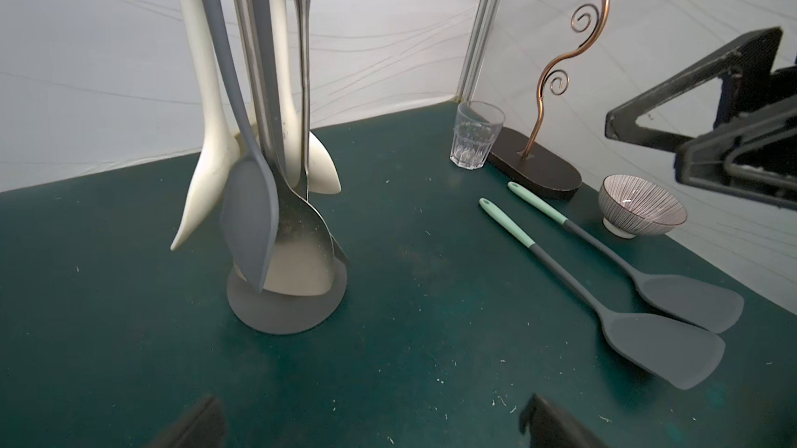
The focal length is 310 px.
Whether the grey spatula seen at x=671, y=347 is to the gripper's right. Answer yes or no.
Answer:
yes
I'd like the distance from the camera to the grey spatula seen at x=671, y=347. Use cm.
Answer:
roughly 32.5cm
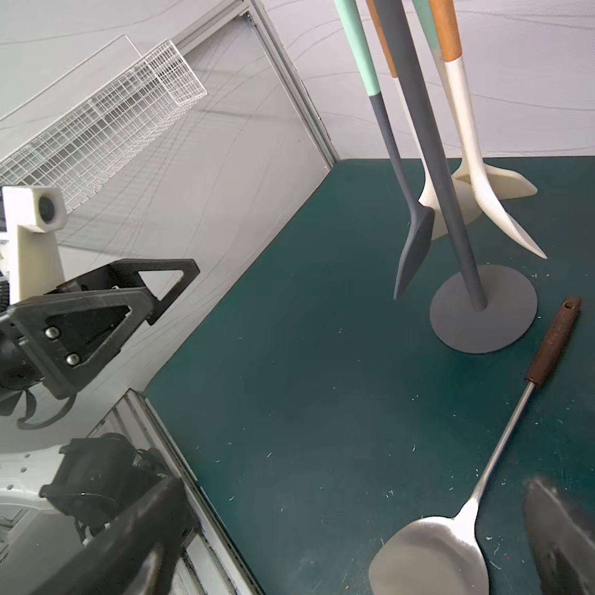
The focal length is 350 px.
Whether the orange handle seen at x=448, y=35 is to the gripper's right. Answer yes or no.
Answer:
yes
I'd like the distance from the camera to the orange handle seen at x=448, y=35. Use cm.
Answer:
roughly 26.0cm
